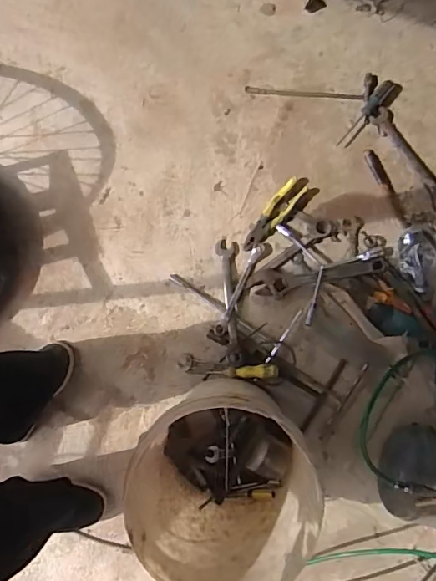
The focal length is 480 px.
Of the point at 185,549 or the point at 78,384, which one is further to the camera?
the point at 78,384

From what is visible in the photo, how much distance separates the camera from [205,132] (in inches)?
44.66

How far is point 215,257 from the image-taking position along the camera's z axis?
109.3 centimetres

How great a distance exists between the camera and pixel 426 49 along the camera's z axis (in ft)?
3.95

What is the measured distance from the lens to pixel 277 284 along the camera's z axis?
108.2 centimetres

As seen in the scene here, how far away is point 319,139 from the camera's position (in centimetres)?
114.8

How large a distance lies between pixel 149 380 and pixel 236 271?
1.040 ft

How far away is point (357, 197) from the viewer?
1136 mm

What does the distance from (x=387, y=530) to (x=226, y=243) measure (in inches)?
28.36

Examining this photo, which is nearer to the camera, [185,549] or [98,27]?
[185,549]

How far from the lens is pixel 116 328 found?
109.4cm

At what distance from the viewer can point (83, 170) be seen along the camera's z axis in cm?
110.8

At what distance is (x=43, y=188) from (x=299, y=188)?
23.11 inches

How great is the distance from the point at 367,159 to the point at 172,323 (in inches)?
23.31

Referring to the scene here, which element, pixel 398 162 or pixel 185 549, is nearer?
pixel 185 549

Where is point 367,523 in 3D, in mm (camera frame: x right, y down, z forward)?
(327, 512, 1059)

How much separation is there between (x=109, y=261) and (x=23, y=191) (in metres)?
0.26

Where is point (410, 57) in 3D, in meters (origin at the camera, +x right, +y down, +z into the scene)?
(0.462, -0.559, 1.195)

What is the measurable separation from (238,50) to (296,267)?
54.7 cm

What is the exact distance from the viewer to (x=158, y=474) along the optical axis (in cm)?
95.8

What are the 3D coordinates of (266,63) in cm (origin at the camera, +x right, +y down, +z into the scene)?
(11.6, -54.3, 117.8)
